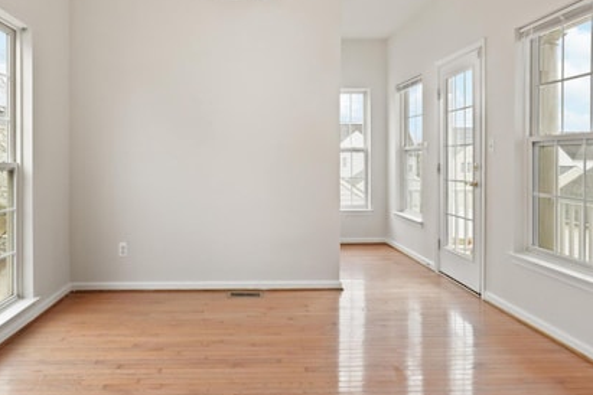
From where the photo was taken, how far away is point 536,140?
351 centimetres

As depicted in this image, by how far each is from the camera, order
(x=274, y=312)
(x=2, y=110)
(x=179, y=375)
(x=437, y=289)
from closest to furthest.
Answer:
(x=179, y=375) < (x=2, y=110) < (x=274, y=312) < (x=437, y=289)

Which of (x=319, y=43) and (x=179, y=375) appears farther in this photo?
(x=319, y=43)

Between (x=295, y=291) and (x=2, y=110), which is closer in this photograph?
(x=2, y=110)

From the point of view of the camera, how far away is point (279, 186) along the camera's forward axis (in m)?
4.20

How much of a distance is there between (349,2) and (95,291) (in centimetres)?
382

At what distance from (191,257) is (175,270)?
0.18 m

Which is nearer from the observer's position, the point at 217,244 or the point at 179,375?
the point at 179,375

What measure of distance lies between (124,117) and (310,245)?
2033 millimetres

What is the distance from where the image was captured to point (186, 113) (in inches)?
159

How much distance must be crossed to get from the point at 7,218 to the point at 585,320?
3.79m

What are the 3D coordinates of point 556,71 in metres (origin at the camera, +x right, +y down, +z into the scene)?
(1.75, -0.87, 3.33)

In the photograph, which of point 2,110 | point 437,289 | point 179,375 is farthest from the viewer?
point 437,289

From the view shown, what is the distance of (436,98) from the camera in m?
4.98

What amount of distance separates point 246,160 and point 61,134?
1.61 meters

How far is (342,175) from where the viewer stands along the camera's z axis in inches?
260

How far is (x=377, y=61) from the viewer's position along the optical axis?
21.4 ft

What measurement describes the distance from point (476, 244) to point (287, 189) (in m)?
1.68

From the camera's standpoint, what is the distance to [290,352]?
289cm

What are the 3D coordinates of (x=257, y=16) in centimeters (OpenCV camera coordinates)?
(-35, -161, 403)

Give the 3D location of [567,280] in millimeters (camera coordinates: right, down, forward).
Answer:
(1672, 508, 3131)

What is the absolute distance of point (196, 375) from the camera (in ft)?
8.29

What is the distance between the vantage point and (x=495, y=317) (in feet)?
12.1
